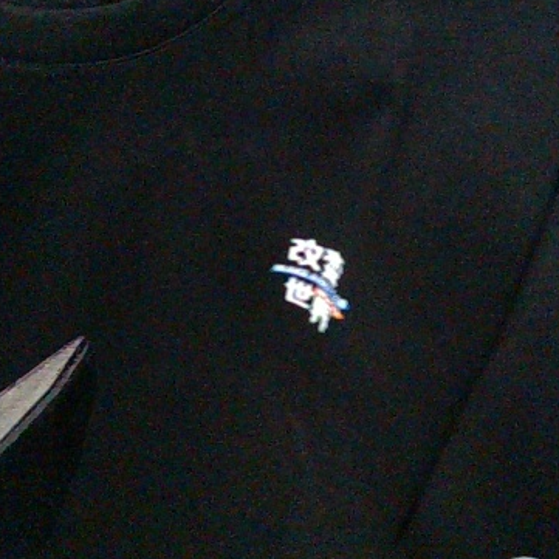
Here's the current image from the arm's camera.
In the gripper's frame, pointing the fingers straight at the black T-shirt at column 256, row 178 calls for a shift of 2.1 cm to the left and 3.0 cm down.
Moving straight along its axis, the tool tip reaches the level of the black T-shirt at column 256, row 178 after 14.3 cm.
